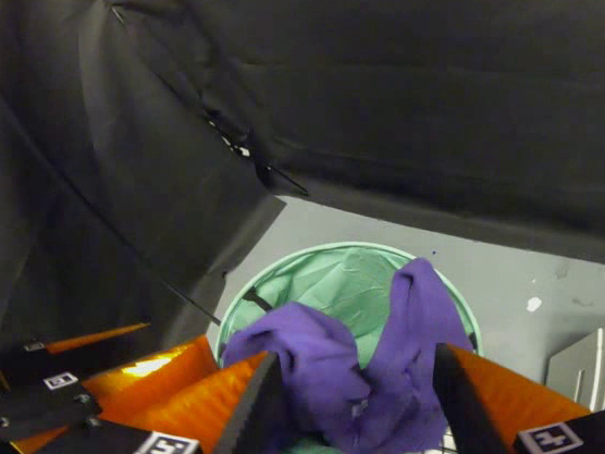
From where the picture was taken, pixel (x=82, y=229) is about 0.932 metres away.
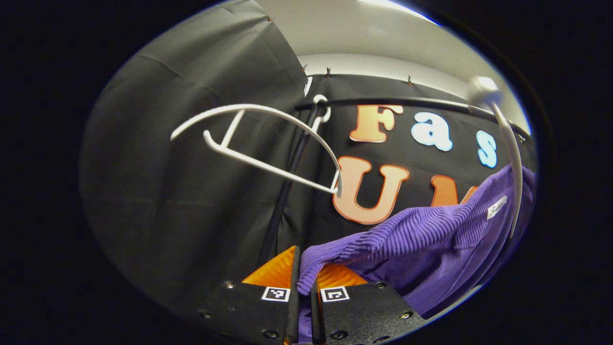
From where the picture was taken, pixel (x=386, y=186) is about 0.614 metres away.
